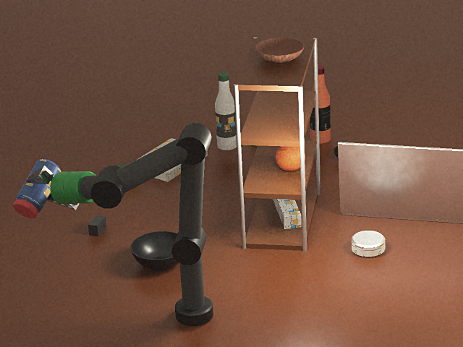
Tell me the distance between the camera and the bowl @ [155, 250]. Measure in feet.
11.3 feet.
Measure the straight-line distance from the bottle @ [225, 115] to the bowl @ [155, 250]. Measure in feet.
2.1 feet.
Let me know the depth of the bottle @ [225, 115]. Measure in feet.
12.9 feet.
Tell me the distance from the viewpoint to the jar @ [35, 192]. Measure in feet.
10.0 feet.
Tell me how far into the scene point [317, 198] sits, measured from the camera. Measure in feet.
12.1 feet.
